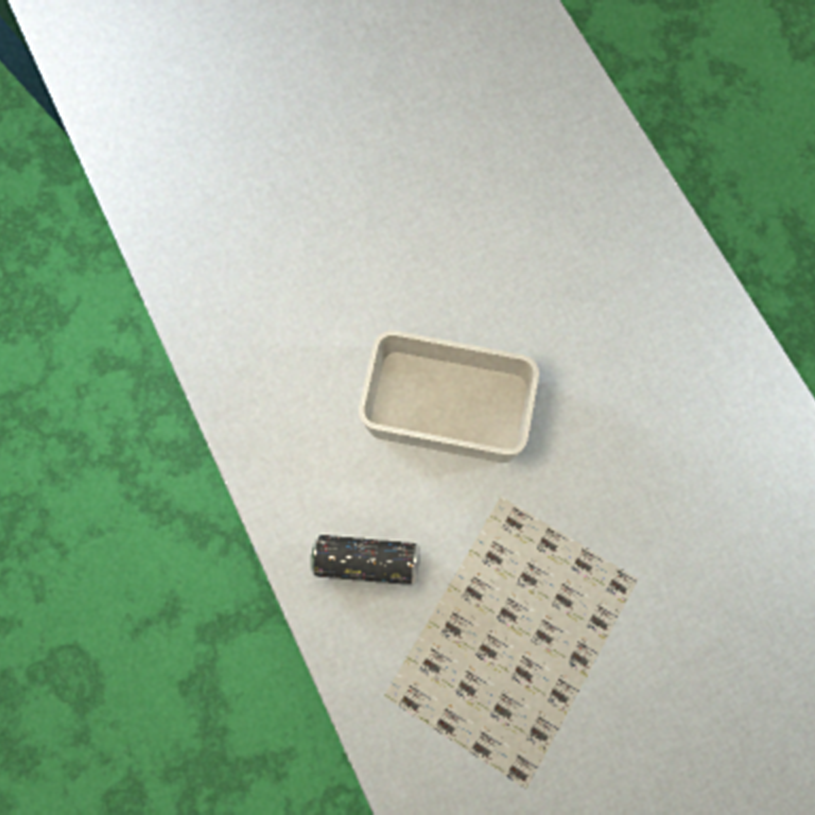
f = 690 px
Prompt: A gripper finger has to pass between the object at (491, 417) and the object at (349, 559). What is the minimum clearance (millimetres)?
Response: 128

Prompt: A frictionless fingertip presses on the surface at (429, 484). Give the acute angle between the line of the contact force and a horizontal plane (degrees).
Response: 90

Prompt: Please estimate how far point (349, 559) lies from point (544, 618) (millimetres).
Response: 266

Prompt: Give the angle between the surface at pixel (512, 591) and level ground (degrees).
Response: 0

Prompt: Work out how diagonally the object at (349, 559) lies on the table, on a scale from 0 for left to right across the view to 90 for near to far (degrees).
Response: 6

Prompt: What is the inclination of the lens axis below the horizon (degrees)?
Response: 78

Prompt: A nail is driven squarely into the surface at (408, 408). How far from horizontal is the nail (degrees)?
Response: 90

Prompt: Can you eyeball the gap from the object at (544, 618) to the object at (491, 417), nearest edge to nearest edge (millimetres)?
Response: 45

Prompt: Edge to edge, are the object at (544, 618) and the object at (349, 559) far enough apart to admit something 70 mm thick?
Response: No.

